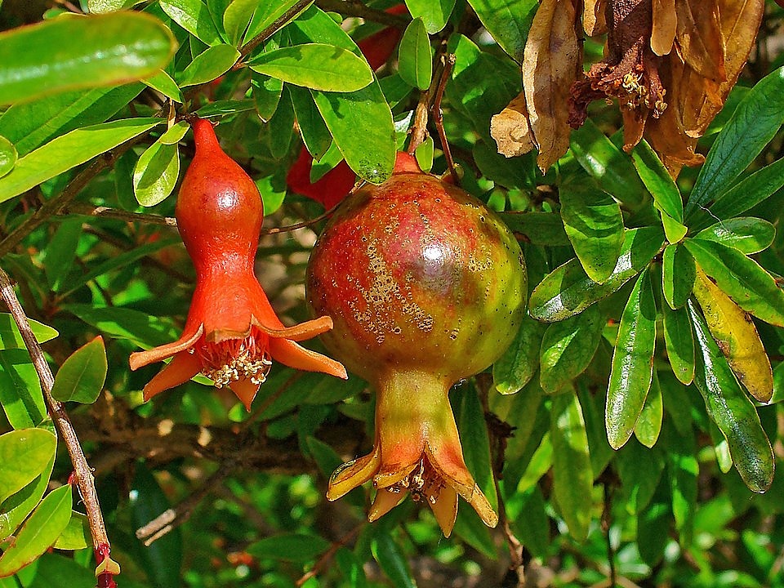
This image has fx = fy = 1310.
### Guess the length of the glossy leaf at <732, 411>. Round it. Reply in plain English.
Roughly 4 cm.

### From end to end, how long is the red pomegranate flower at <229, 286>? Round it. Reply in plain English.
Roughly 5 cm at its longest.

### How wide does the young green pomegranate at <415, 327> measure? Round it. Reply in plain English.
About 3 cm across.

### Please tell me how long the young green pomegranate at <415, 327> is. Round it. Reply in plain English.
My estimate is 7 cm.

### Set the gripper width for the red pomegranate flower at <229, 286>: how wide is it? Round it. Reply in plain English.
I'd estimate 4 cm.

